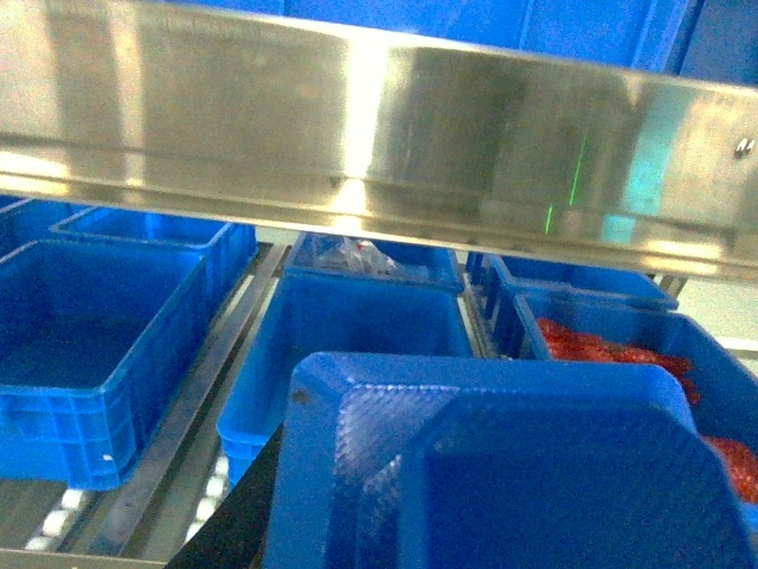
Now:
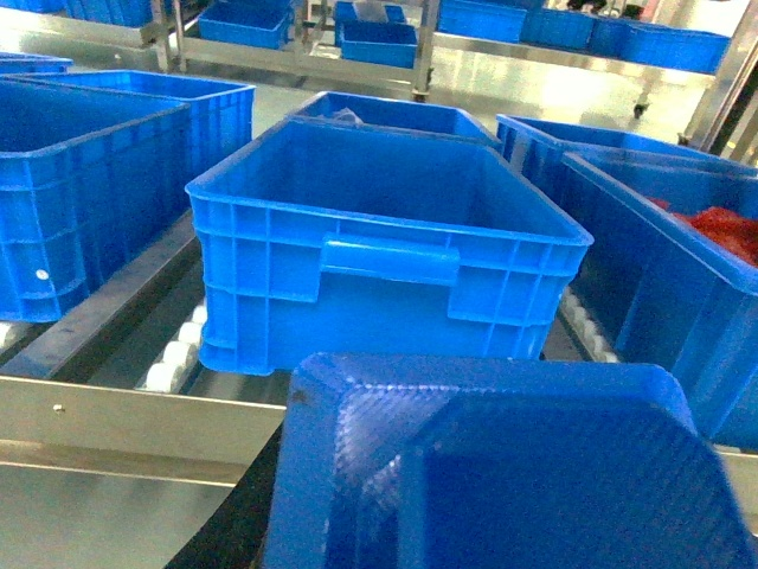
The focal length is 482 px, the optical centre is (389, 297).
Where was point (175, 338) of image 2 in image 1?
[204, 493]
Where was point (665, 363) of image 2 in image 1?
hidden
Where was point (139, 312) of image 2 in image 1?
[175, 469]
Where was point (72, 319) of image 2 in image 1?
[130, 491]
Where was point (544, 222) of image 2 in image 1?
hidden
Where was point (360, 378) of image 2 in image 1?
on the gripper
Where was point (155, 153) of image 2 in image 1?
[181, 315]
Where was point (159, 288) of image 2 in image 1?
[188, 441]
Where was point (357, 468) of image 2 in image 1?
on the gripper
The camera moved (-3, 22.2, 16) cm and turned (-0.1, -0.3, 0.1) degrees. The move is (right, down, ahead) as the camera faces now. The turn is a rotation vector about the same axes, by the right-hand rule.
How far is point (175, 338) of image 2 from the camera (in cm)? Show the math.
Match in image 1: (204, 493)
Lens distortion: small
With the camera's turn undone = (204, 493) rotated by (0.1, 0.3, -0.1) degrees = (207, 492)
Shift in y = 492 - 338 = 154 px
Pixels from centre = 492 - 297 = 195 px
Depth = (focal length * move down - pixels from centre * move ahead) / shift = (482 * 22.2 - 195 * 16) / 154 = (10700.4 - 3120) / 154 = 7580.4 / 154 = 49.2 cm
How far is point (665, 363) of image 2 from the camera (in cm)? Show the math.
Match in image 1: hidden, so can't triangulate
Depth ~ 45.0 cm
